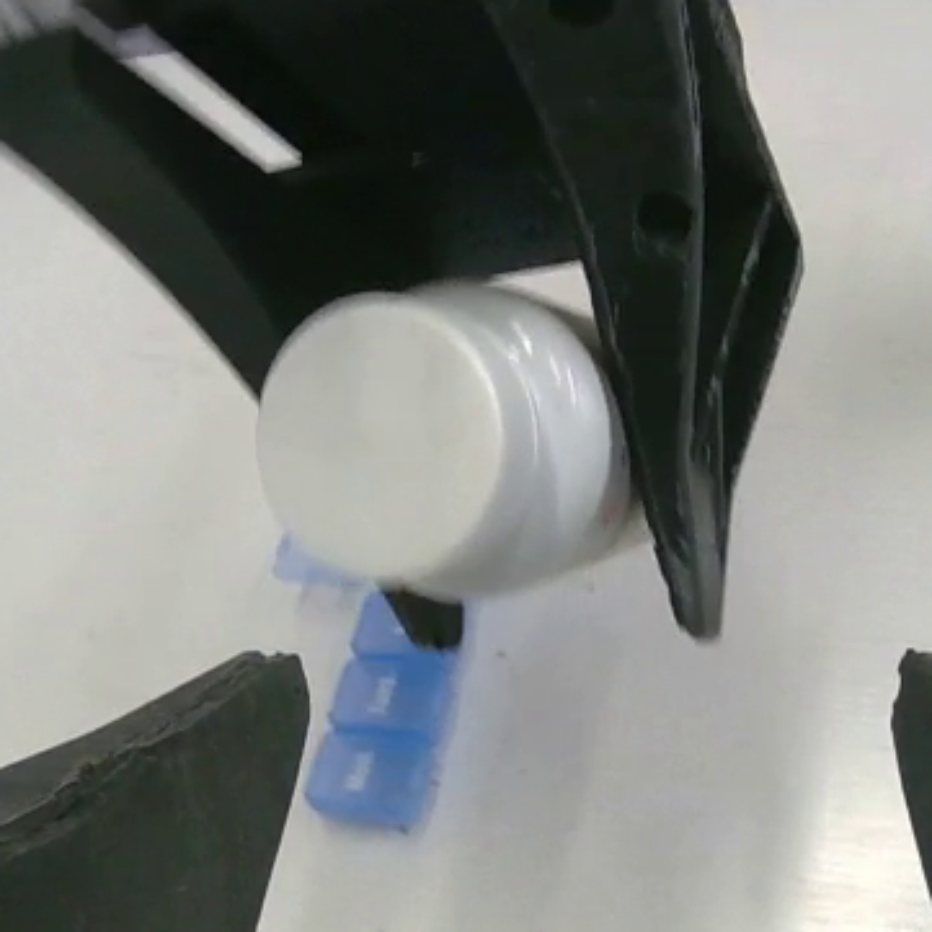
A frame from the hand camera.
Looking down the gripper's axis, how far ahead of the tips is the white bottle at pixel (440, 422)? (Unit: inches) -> 0.7
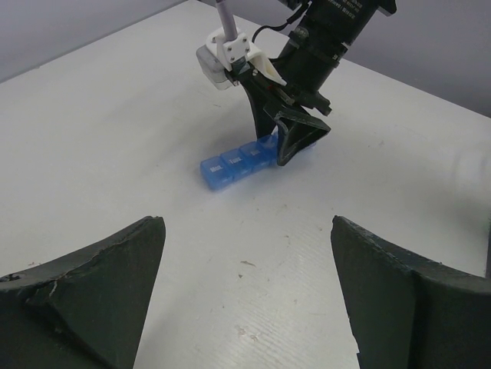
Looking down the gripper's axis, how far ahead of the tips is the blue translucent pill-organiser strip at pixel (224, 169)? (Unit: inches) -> 6.7
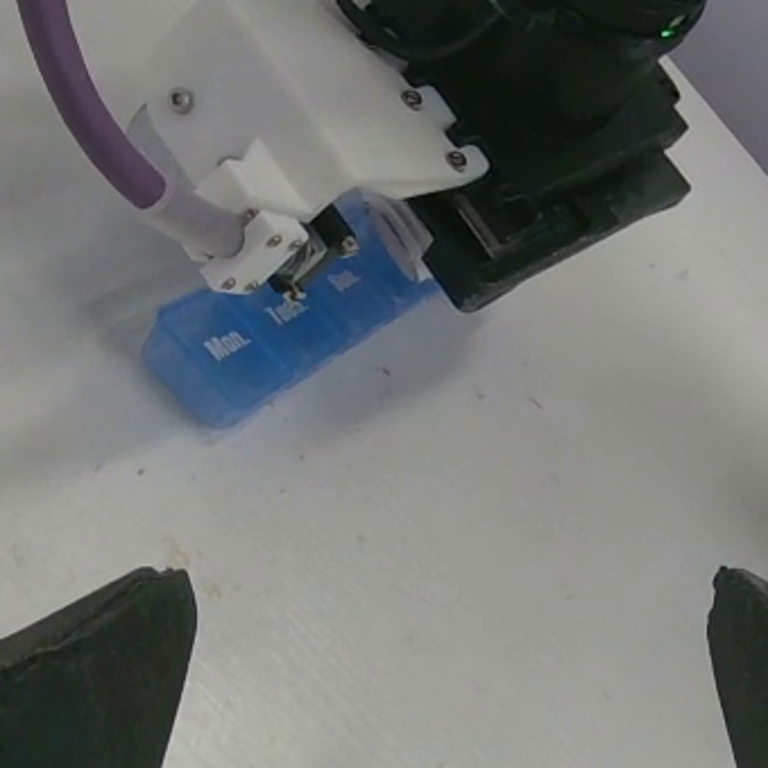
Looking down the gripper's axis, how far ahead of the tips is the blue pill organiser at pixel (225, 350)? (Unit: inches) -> 4.6
